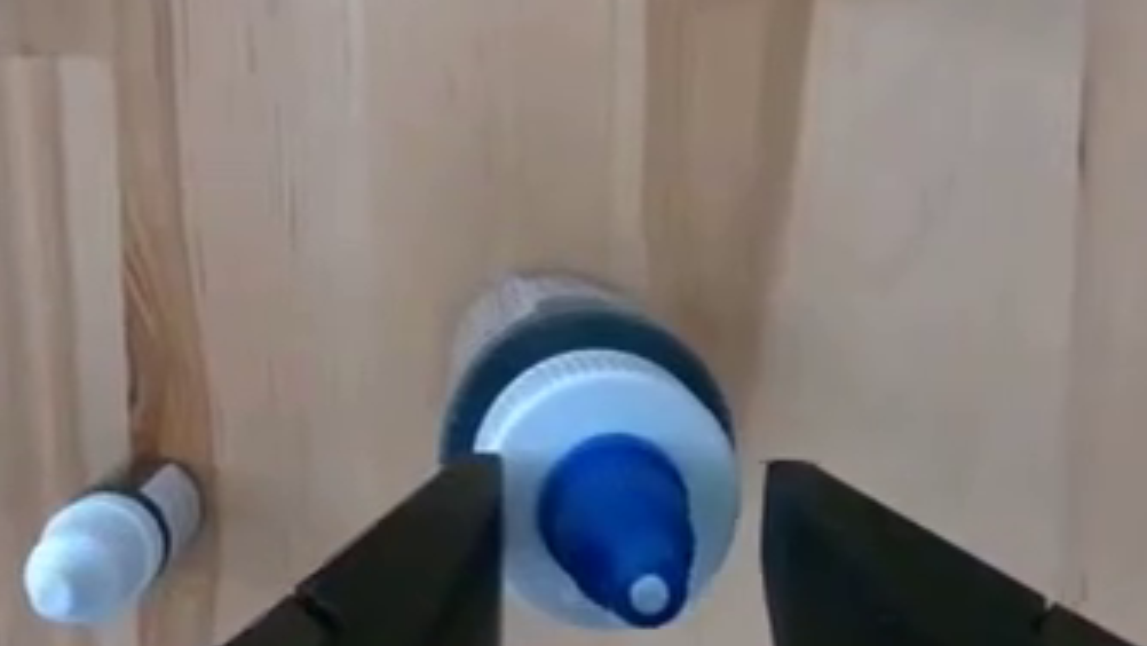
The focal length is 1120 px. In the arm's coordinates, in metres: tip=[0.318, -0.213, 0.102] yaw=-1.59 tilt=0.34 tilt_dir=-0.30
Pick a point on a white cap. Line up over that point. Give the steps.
White cap: pixel (516, 438)
Spot straight below the gripper: (652, 518)
Offset right in the picture: about -0.013 m
Offset up in the picture: about 0.008 m
Picture right, in the arm's axes = (cos(yaw), sin(yaw)) = (cos(-1.59), sin(-1.59)) = (-0.019, -1.000)
Picture up, in the arm's axes = (-sin(yaw), cos(yaw)) = (1.000, -0.019)
Move = offset right * picture right + offset up * picture up = -0.013 * (-0.019, -1.000) + 0.008 * (1.000, -0.019) = (0.008, 0.013) m
Target = tip + move = (0.318, -0.213) + (0.008, 0.013) = (0.326, -0.200) m
Length of the move = sqrt(0.008^2 + 0.013^2) = 0.015 m
Lined up to begin with (within 0.02 m)? 0.015 < 0.02, so yes
